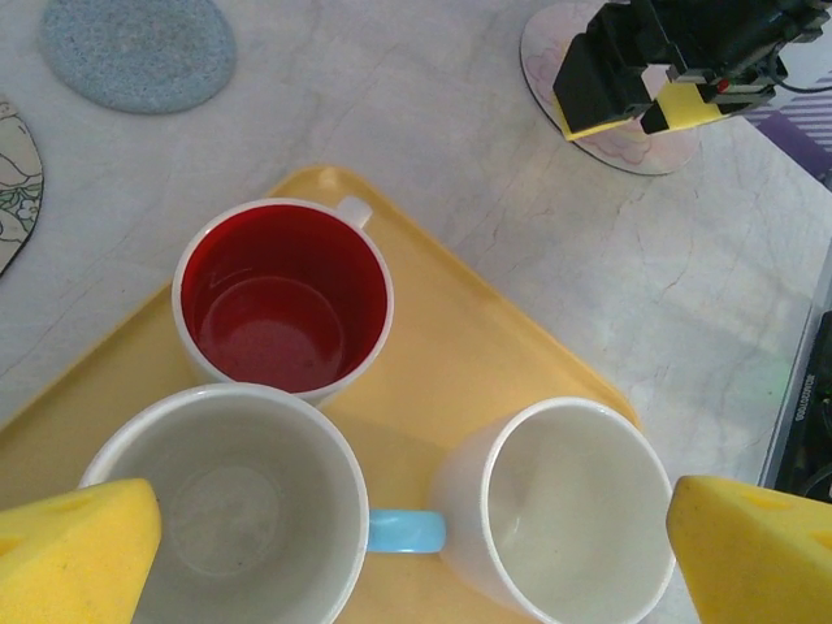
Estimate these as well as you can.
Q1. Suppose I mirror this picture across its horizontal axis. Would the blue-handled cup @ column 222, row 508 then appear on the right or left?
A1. left

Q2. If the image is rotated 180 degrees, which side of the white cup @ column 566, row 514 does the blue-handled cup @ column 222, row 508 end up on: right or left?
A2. right

